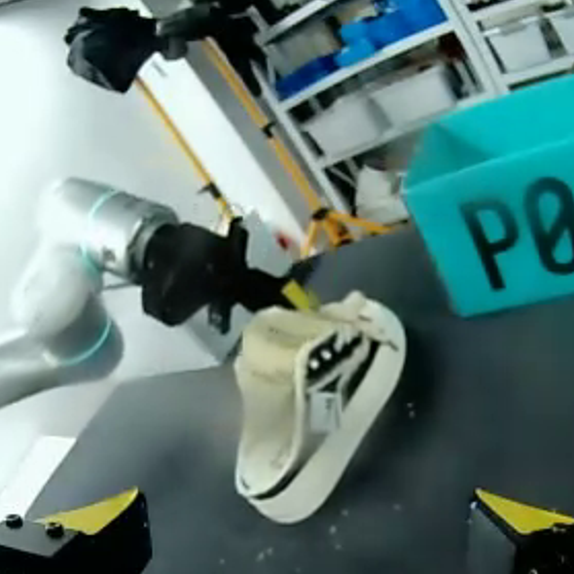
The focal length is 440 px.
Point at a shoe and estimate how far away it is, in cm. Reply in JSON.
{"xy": [315, 373], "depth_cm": 37.3}
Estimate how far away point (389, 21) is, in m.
1.68
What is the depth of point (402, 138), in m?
2.32
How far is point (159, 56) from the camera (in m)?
1.94
